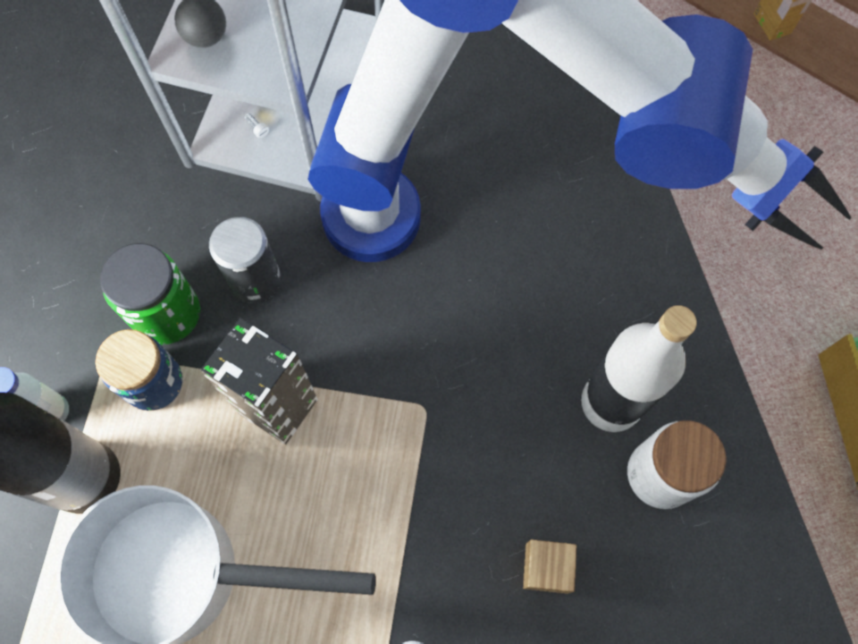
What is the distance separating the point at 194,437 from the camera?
1.062m

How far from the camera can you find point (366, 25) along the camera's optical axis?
4.087 feet

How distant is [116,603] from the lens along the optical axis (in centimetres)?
99.4

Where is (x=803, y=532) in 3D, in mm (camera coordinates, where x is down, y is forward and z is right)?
(249, 1031, 443)

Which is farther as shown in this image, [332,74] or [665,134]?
[332,74]

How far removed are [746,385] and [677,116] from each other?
1.679 feet

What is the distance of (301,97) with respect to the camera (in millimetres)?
944

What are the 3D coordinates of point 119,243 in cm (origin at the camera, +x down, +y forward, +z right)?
(-10.3, 114.8, -40.7)

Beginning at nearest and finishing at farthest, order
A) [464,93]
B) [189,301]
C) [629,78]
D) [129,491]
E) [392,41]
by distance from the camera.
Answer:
[629,78] < [392,41] < [129,491] < [189,301] < [464,93]

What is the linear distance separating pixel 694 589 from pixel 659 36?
2.090 ft

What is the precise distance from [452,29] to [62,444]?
22.01 inches

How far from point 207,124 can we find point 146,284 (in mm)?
303

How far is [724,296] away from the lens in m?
2.071

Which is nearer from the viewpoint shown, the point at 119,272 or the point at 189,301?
the point at 119,272

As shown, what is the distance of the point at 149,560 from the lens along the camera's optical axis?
101.0 cm

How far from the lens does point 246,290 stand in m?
1.074

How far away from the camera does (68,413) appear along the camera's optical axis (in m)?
1.072
